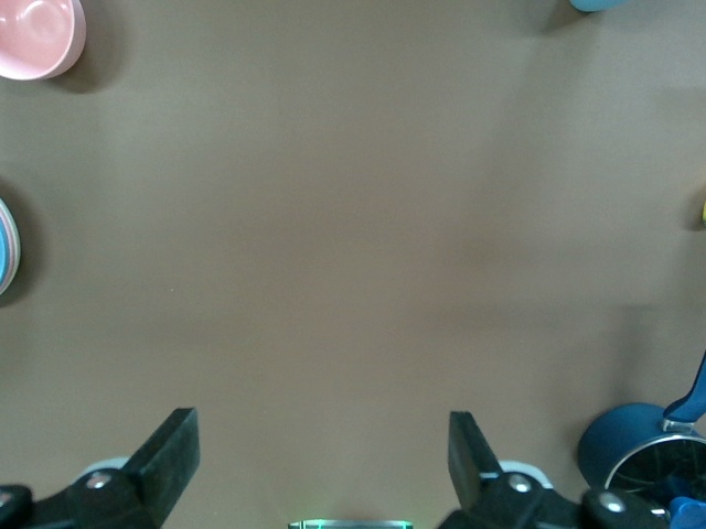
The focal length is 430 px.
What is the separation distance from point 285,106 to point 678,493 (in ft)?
2.30

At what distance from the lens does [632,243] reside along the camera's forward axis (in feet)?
1.81

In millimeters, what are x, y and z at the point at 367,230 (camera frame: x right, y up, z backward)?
(16, 46, -555)

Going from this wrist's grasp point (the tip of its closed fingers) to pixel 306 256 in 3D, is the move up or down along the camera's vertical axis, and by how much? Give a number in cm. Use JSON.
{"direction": "up", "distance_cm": 7.3}

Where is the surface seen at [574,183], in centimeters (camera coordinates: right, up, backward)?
(27.5, 10.4, -53.5)

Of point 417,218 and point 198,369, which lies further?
point 198,369

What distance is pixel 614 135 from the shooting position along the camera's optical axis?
519 millimetres

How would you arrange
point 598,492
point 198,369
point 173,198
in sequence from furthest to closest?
point 198,369 > point 173,198 > point 598,492

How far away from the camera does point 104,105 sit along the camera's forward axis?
0.53 meters

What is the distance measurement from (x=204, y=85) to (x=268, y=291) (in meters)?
0.27

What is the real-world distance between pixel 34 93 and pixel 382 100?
0.43 metres

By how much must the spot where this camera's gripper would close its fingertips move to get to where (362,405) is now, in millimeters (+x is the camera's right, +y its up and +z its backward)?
(20, -142, -457)

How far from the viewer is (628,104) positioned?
0.51 meters

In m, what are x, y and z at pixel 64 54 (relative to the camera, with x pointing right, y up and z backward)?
(-0.323, 0.235, -0.469)

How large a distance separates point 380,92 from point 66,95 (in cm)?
38.7

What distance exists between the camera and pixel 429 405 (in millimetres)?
618

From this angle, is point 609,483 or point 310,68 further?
point 609,483

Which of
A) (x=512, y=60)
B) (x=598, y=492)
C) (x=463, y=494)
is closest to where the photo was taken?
(x=598, y=492)

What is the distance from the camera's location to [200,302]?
586 millimetres

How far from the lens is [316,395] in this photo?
2.027ft

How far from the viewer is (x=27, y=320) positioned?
0.60m

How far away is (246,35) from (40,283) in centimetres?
43.7

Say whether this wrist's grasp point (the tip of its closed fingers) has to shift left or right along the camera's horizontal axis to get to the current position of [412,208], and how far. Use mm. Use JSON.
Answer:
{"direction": "right", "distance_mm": 83}

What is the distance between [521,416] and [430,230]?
12.14 inches

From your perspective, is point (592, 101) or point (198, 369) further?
point (198, 369)

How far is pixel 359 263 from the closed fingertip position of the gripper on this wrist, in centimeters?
40.8

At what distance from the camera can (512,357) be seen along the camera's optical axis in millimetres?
596
